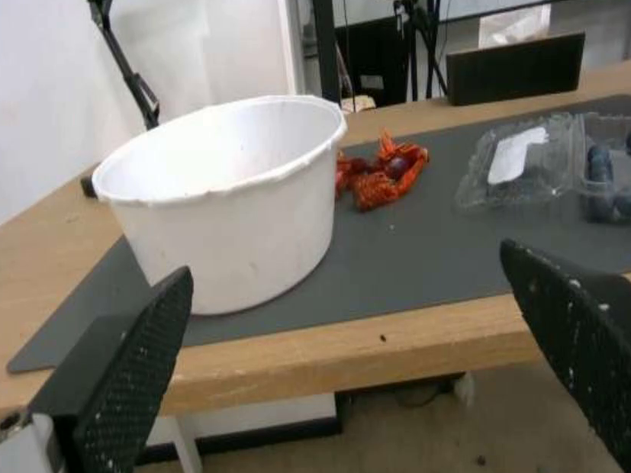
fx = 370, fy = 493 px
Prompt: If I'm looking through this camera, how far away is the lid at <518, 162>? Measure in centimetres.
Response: Roughly 38.0 centimetres.

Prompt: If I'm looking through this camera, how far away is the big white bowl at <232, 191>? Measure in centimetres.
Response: Roughly 25.2 centimetres.

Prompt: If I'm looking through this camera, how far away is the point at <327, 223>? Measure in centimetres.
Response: Roughly 33.5 centimetres.

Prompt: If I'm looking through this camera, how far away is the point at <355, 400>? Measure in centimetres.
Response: Roughly 125.4 centimetres.

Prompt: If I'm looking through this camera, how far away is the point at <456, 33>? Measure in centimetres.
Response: Roughly 255.4 centimetres.

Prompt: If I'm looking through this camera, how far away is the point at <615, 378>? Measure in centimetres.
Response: Roughly 7.7 centimetres.

